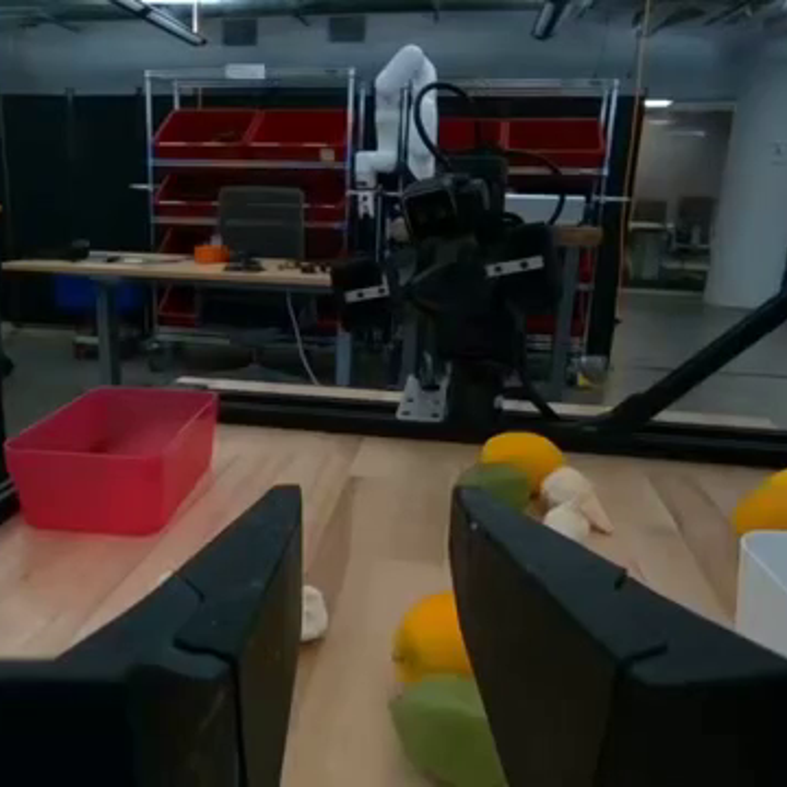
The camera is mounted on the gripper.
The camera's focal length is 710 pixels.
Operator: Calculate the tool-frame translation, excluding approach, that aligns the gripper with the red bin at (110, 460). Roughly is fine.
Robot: Left 17 cm / down 16 cm
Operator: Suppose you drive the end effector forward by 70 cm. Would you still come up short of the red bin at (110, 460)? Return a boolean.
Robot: False
